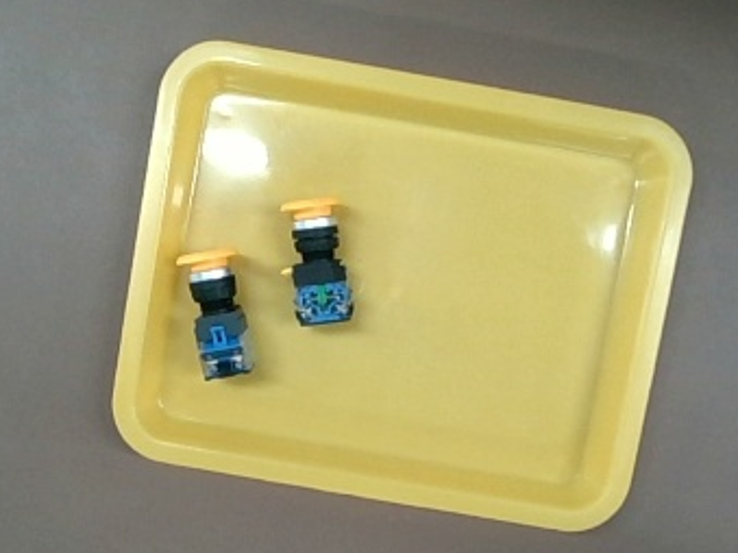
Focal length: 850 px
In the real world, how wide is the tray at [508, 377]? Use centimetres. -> 33.8 centimetres
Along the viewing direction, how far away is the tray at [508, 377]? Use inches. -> 21.9 inches
